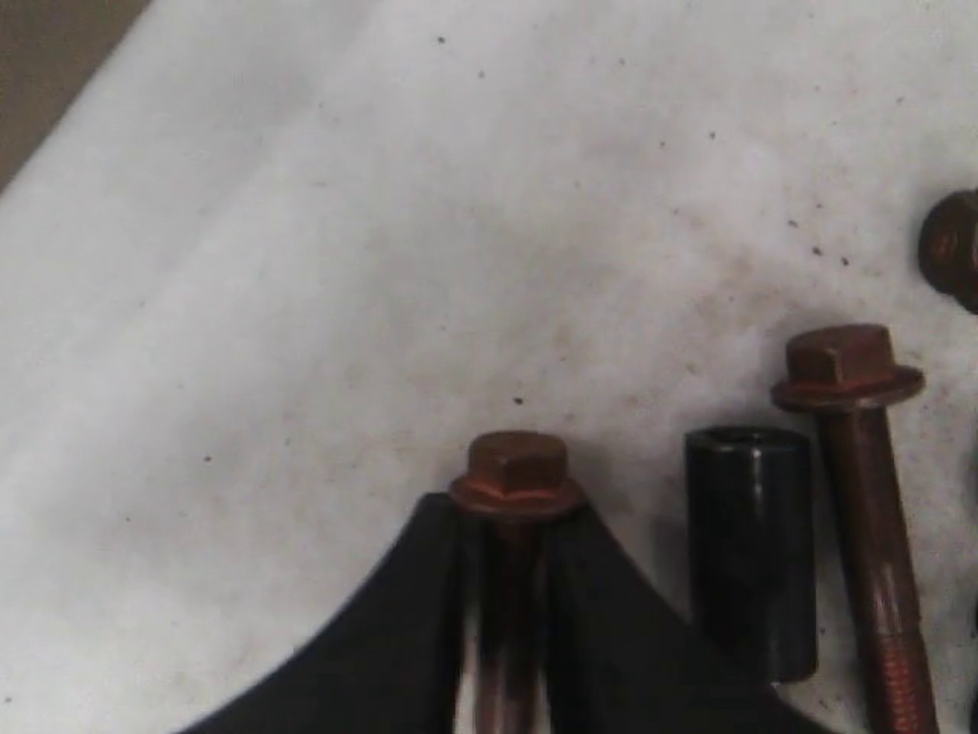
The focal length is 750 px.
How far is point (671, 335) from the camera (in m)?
0.120
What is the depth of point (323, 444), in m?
0.121
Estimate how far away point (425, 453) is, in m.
0.121
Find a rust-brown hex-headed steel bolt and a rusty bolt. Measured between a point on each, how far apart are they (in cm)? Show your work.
Rust-brown hex-headed steel bolt: pixel (514, 485), depth ≈ 10.8 cm
Rusty bolt: pixel (949, 233), depth ≈ 11.0 cm
Gap across the image ≈ 7.3 cm
Depth gap = 11.0 - 10.8 = 0.2 cm
Straight-line distance = √(gap across the image² + depth gap²) = √(7.3² + 0.2²) = 7.3 cm
